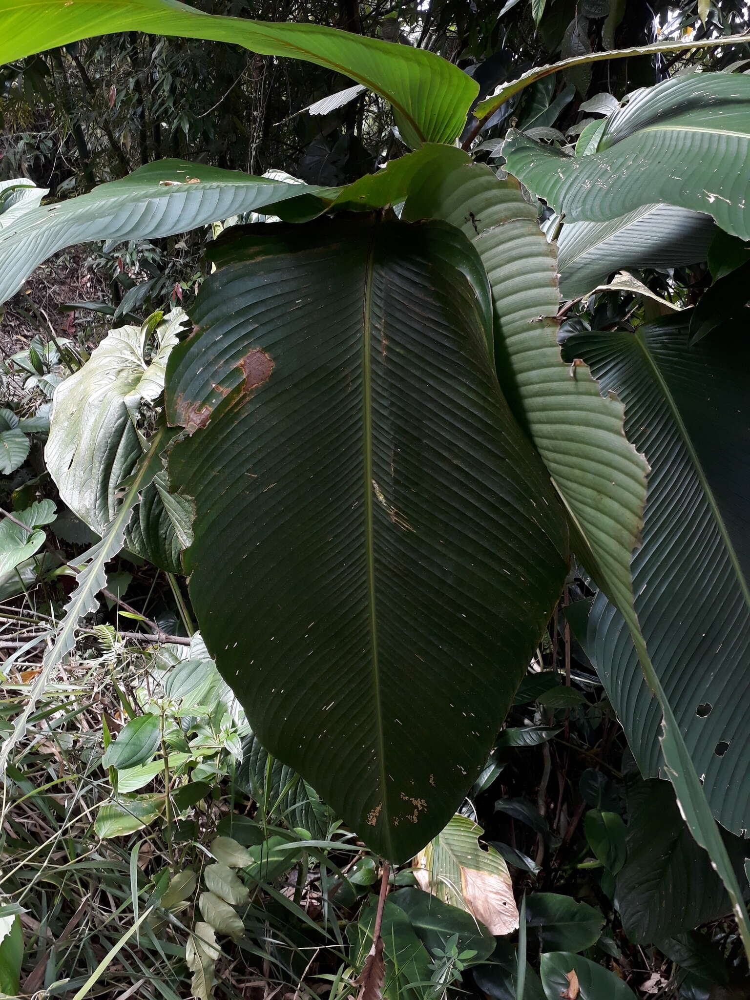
camera range to the surface at (522, 290) = 65.7 cm
measured depth of the large dark green leaf near (362, 514) = 73.1 cm
depth reading for the leaf midrib near (367, 520) = 73.2 cm
lens-to-surface at (470, 523) distance = 71.4 cm
